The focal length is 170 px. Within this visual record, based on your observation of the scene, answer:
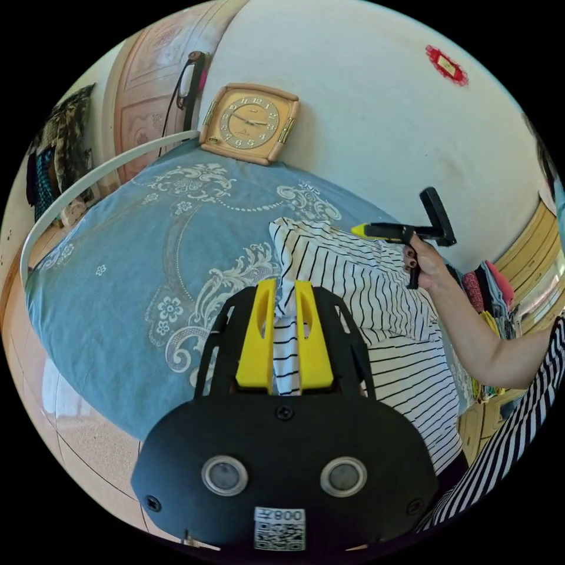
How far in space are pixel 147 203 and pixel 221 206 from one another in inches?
7.80

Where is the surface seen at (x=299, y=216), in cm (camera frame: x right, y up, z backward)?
(4.2, 19.9, -43.9)

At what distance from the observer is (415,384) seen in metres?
0.253

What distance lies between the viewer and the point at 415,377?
0.262 m

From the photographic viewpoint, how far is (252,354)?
0.071 metres

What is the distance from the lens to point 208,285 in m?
0.245

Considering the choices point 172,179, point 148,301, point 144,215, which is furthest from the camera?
point 172,179

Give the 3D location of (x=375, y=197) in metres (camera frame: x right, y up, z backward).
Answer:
(0.482, 0.474, -0.719)

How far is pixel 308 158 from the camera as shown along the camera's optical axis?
632 mm

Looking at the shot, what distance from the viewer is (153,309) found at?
0.629 ft

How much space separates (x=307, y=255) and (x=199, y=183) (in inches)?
15.12

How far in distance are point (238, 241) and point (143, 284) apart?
0.630 ft

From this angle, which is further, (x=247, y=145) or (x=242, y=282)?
(x=247, y=145)

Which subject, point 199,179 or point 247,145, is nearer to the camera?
point 199,179

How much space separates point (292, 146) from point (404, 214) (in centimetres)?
71.2

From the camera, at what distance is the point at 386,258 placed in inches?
19.32

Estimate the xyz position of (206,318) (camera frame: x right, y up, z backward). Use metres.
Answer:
(-0.110, -0.044, -0.216)

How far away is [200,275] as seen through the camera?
9.79 inches

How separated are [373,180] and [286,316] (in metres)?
0.836

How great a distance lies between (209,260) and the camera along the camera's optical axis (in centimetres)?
26.9

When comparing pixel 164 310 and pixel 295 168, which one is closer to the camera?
pixel 164 310

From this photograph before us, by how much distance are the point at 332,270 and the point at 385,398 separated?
0.276 metres

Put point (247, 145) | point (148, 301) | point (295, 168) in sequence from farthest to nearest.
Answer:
point (295, 168) > point (247, 145) > point (148, 301)
